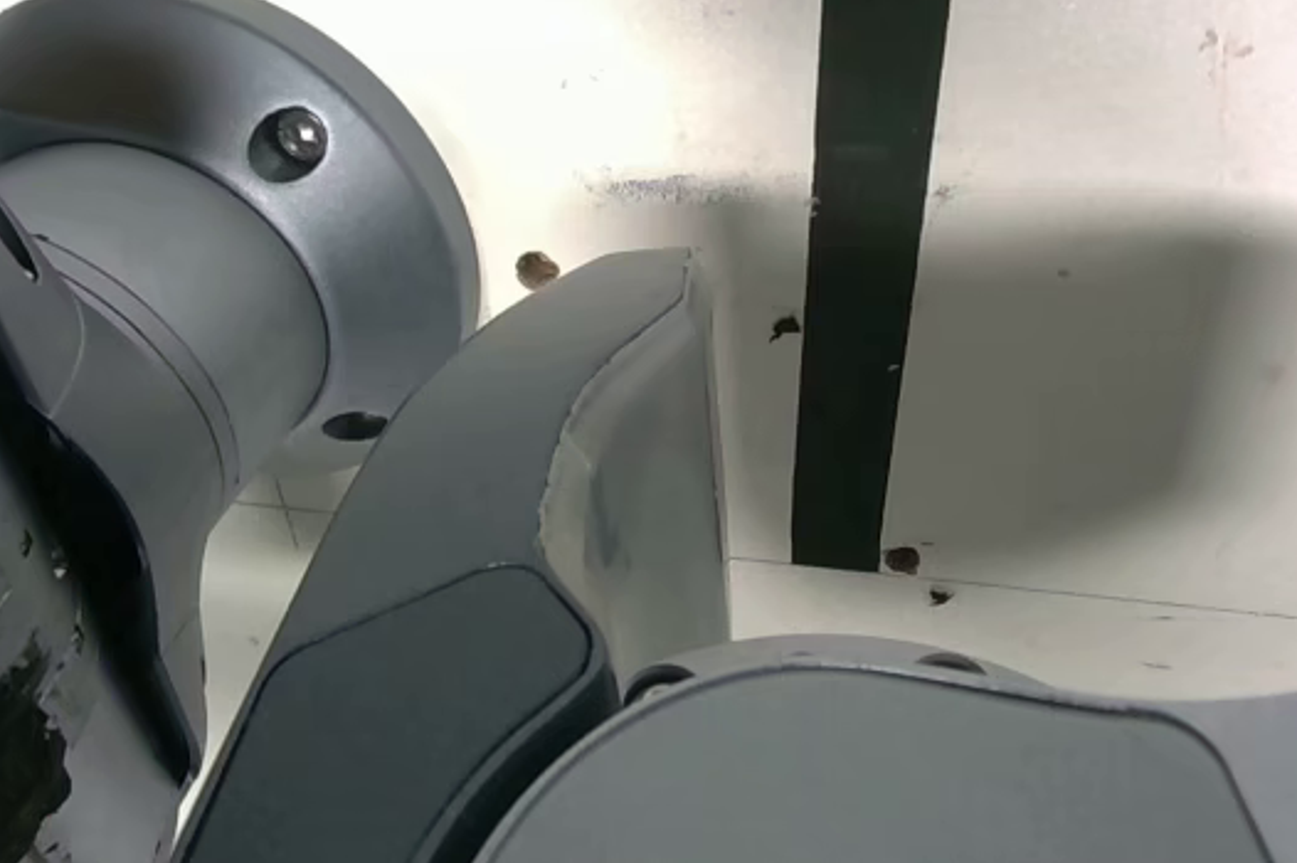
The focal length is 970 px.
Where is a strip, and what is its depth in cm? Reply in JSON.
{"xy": [879, 198], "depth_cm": 17.1}
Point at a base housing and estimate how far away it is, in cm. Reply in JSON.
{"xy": [183, 272], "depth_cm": 14.7}
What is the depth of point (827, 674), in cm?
6.0
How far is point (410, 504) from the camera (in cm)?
8.1
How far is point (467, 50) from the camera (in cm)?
16.7
